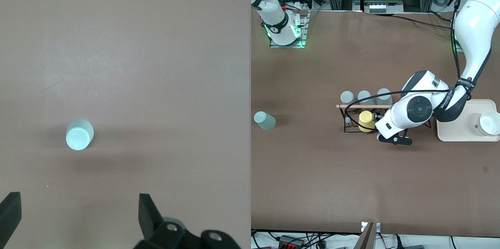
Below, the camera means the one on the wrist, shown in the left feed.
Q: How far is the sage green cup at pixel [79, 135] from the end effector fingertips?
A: around 31.2 cm
